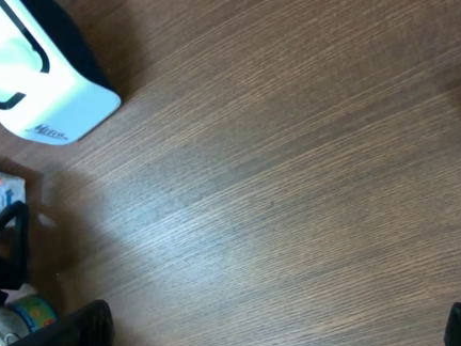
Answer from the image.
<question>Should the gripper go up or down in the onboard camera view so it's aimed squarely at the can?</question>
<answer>Down.</answer>
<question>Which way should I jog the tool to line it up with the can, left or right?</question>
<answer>Left.</answer>
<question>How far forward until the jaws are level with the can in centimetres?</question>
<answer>Approx. 18.6 cm.</answer>
